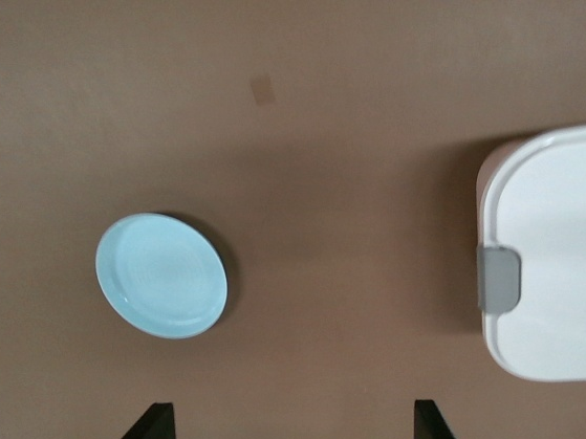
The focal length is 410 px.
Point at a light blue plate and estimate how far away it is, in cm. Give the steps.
Pixel: (159, 271)
Edge pixels: (112, 226), (211, 325)
Span in the image = √((211 - 112)² + (325 - 226)²) = 140 px
Actual span ≈ 18.8 cm
Depth = focal length · actual span / span in the image = 410 · 18.8 / 140 = 55.1 cm
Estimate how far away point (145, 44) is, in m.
0.457
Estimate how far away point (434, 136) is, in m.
0.459
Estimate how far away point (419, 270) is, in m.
0.525
